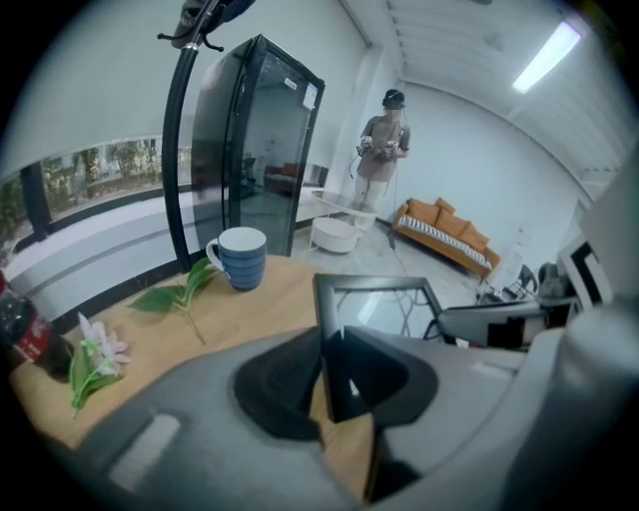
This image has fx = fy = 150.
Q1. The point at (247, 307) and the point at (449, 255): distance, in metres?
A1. About 2.30 metres.

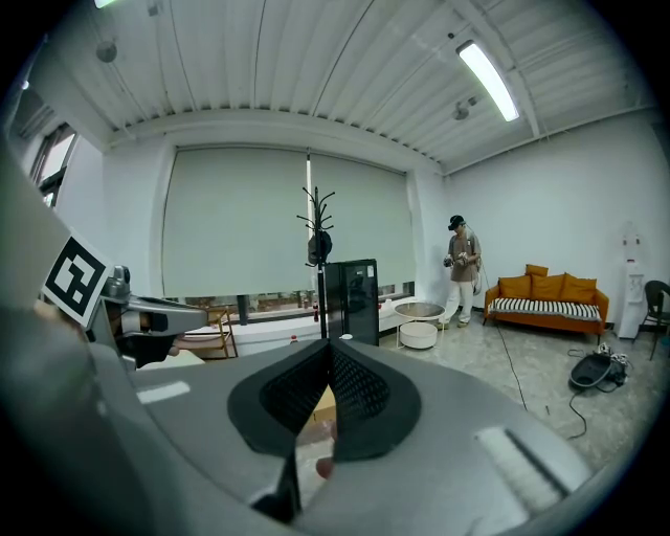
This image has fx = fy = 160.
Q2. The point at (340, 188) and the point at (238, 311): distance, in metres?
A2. About 1.90 metres.

